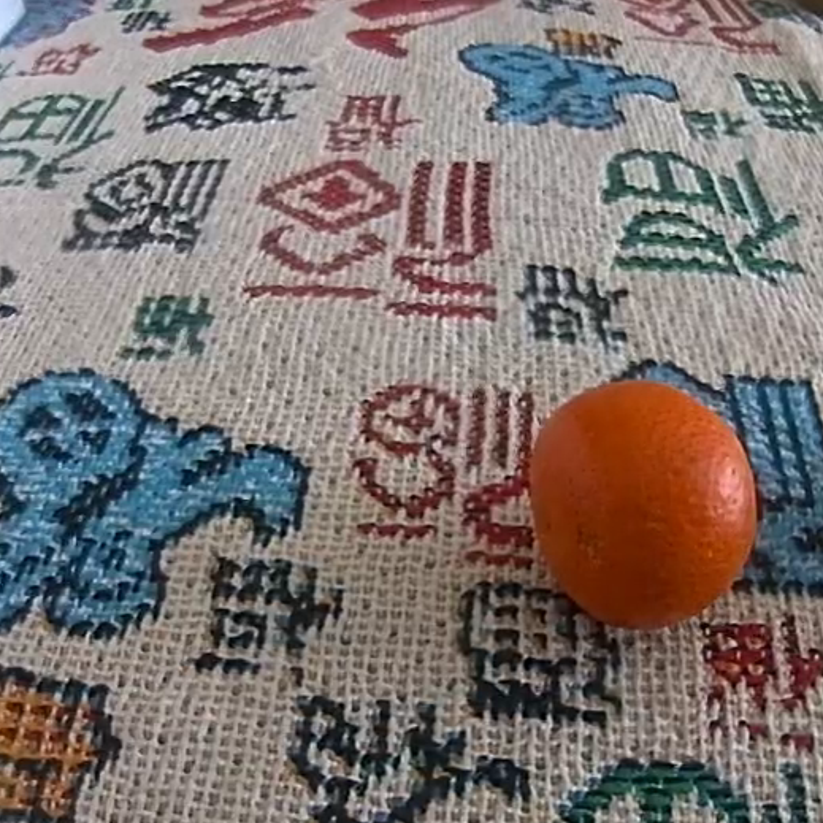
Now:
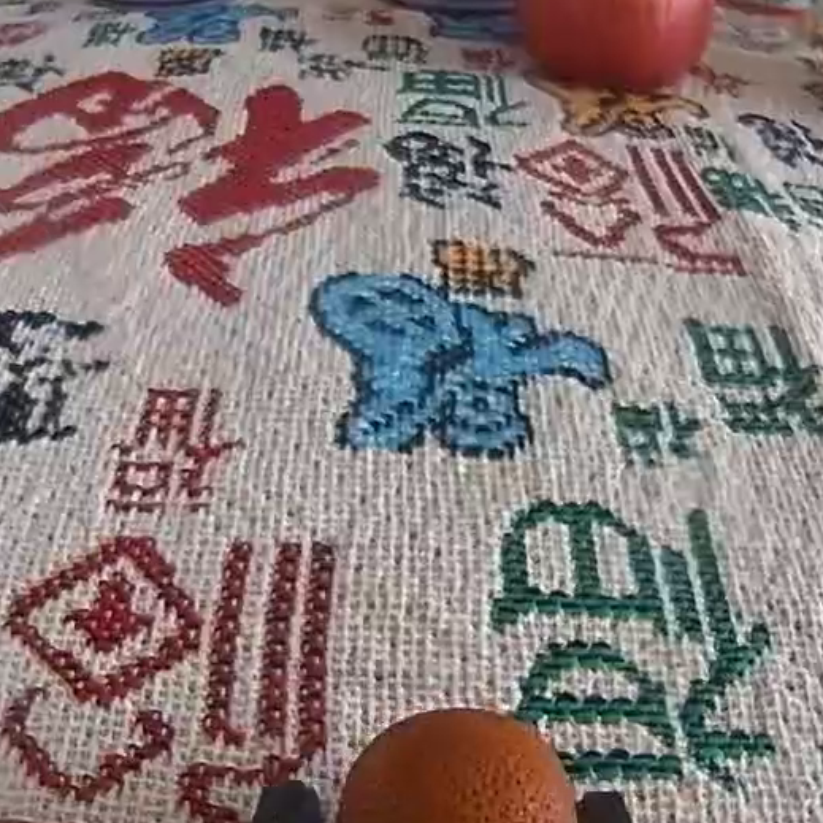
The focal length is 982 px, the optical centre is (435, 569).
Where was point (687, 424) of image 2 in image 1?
[736, 122]
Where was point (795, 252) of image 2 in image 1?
[820, 44]
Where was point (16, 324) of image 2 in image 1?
[239, 69]
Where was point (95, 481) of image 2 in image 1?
[316, 137]
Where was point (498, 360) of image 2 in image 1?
[598, 86]
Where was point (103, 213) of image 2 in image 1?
[293, 14]
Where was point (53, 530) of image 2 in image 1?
[287, 159]
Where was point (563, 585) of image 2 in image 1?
[651, 186]
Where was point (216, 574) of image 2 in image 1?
[409, 175]
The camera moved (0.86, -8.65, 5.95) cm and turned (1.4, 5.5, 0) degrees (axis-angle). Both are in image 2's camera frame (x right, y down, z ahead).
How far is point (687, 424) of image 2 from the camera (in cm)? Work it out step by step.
In image 1: (736, 122)
Lens distortion: too large to triangulate
Depth by eye ~ 18.7 cm
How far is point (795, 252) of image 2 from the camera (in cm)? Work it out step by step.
In image 1: (820, 44)
Lens distortion: too large to triangulate
Depth by eye ~ 23.0 cm
